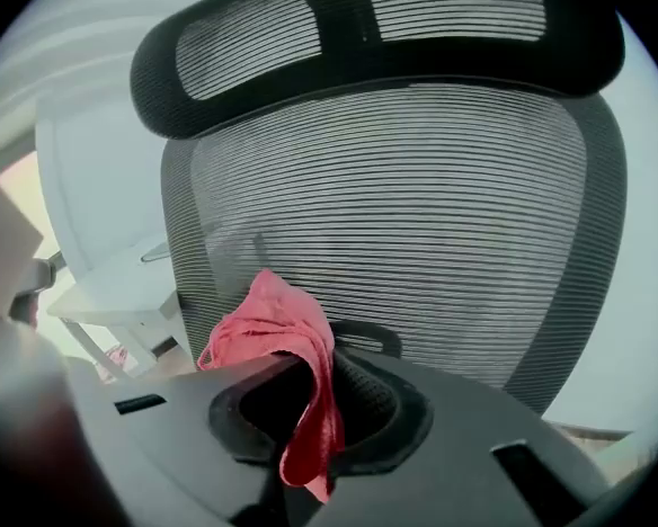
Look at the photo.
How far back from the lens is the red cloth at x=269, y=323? About 11.4 cm.
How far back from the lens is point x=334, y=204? About 12.1 cm.
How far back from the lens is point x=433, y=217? About 10.2 cm.
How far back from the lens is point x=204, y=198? About 16.4 cm.
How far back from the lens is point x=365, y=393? About 7.0 cm.
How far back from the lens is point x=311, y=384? About 9.4 cm.
